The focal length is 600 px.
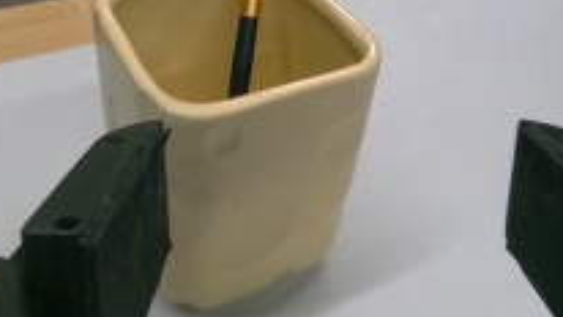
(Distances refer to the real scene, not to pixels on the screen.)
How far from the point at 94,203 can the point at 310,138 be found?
123 mm

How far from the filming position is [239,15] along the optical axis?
221mm

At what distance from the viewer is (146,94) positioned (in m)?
0.17

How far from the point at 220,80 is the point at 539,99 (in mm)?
220

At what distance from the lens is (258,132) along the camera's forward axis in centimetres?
17.8

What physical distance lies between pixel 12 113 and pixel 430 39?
271 mm

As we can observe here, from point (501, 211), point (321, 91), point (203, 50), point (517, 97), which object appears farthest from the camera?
point (517, 97)

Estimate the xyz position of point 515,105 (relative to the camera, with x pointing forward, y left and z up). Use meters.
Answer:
(0.364, -0.143, 0.033)

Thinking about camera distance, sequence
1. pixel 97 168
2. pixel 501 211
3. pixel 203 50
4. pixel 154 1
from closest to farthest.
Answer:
pixel 97 168
pixel 154 1
pixel 203 50
pixel 501 211

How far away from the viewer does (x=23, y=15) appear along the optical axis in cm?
41.5

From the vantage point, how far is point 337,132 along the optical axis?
0.653ft

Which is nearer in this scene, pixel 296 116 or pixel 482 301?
pixel 296 116

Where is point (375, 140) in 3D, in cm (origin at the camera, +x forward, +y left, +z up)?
(32.8, -5.2, 1.0)

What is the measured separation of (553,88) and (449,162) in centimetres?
11.4

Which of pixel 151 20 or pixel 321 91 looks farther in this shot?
pixel 151 20

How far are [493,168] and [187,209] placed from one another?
195mm

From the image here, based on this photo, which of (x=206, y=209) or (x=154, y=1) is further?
(x=154, y=1)

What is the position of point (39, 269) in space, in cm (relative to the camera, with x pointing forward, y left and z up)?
(6.9, 2.8, -1.3)

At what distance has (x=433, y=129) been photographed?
1.114ft

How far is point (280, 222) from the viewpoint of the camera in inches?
8.54

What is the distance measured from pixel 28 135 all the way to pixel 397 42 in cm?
24.1

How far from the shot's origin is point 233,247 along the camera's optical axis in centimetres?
21.4

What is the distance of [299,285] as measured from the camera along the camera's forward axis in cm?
25.7
